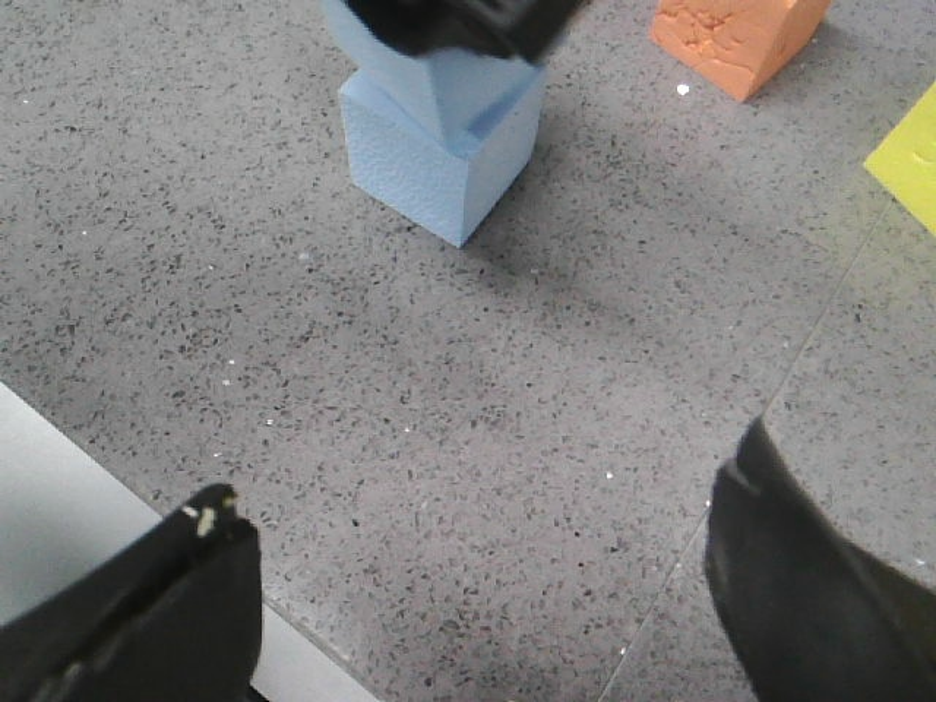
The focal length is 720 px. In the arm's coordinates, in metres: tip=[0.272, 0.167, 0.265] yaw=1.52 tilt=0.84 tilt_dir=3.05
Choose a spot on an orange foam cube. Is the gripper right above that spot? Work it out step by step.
Orange foam cube: pixel (736, 43)
Going straight down, the gripper lands at: (461, 628)
Gap right in the image ≈ 0.129 m
Gap up in the image ≈ 0.246 m
Image right, in the arm's axes = (cos(yaw), sin(yaw)) = (cos(1.52), sin(1.52)) = (0.051, 0.999)
Image up, in the arm's axes = (-sin(yaw), cos(yaw)) = (-0.999, 0.051)
Move = gap right × image right + gap up × image up = 0.129 × (0.051, 0.999) + 0.246 × (-0.999, 0.051) = (-0.239, 0.141) m
Goal = tip + move = (0.272, 0.167) + (-0.239, 0.141) = (0.033, 0.308) m
Distance to move = √((-0.239)² + 0.141²) = 0.277 m
Lined up (within 0.02 m)? 0.277 ≥ 0.02, so no
